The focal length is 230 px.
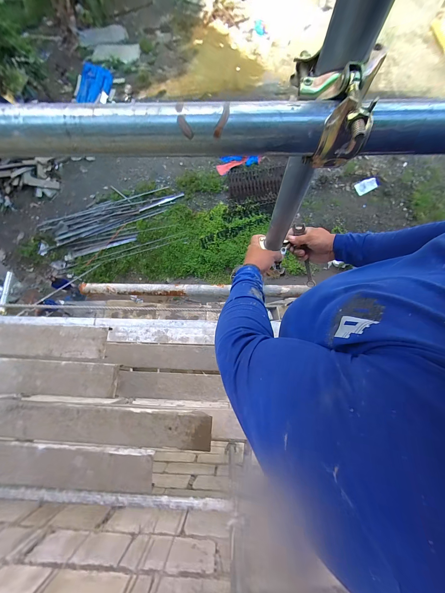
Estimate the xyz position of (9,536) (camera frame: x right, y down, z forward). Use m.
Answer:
(-1.018, 1.146, 1.111)

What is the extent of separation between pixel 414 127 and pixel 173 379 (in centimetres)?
143.7

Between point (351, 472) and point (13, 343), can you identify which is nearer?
point (351, 472)

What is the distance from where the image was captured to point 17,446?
3.287 ft

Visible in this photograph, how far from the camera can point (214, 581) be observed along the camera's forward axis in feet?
2.96

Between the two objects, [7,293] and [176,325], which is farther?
[7,293]

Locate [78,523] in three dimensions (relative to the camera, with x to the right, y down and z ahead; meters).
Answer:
(-0.738, 1.158, 1.187)

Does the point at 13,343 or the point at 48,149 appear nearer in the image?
the point at 48,149

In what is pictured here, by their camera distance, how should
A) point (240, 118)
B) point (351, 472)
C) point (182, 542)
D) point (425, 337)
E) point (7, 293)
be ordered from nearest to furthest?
1. point (351, 472)
2. point (425, 337)
3. point (240, 118)
4. point (182, 542)
5. point (7, 293)

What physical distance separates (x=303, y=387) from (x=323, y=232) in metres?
0.53

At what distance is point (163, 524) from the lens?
3.915 ft

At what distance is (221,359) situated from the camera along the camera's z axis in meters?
0.32

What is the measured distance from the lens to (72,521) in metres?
1.19

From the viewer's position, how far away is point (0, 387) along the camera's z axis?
42.51 inches

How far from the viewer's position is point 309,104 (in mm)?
230

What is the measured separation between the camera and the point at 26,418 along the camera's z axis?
1.03 metres

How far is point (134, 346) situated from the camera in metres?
1.42

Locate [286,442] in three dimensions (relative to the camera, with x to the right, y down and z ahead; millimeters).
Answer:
(48, 110, 174)

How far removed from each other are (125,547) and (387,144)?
1650mm

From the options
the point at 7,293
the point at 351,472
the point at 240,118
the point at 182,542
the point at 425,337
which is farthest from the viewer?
the point at 7,293

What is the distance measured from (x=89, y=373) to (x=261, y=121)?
3.912 ft

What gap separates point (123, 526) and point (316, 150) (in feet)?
5.69

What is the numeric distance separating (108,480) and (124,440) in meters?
0.14
